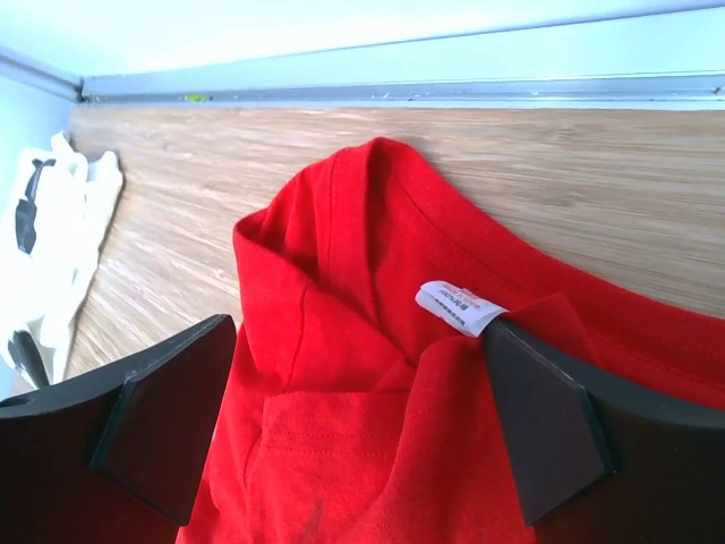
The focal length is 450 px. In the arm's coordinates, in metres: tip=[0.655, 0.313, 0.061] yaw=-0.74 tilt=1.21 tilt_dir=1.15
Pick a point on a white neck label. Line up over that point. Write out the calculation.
White neck label: at (458, 306)
Going straight down, the gripper lands at: (391, 329)
Gap right in the picture ≈ 0.031 m
Gap up in the picture ≈ 0.005 m
Picture right, in the arm's axes = (cos(yaw), sin(yaw)) = (cos(-0.74), sin(-0.74)) = (0.738, -0.674)
Picture up, in the arm's axes = (-sin(yaw), cos(yaw)) = (0.674, 0.738)
Move = gap right × picture right + gap up × picture up = 0.031 × (0.738, -0.674) + 0.005 × (0.674, 0.738) = (0.026, -0.017) m
New position = tip + move = (0.655, 0.313) + (0.026, -0.017) = (0.681, 0.296) m
Distance to move = √(0.026² + (-0.017)²) = 0.031 m
Lined up to begin with (within 0.02 m)? 0.031 ≥ 0.02, so no
